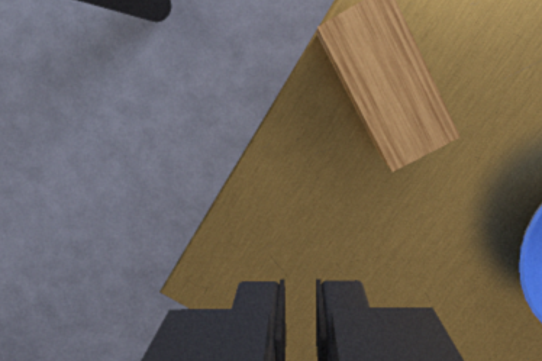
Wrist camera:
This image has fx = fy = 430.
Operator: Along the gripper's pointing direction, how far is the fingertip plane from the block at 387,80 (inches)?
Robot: About 6.5 inches.
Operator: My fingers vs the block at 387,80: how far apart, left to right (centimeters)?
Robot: 5.5 centimeters right.
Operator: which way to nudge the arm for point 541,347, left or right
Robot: Right.
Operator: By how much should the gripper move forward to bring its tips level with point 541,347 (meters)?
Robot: About 0.219 meters.
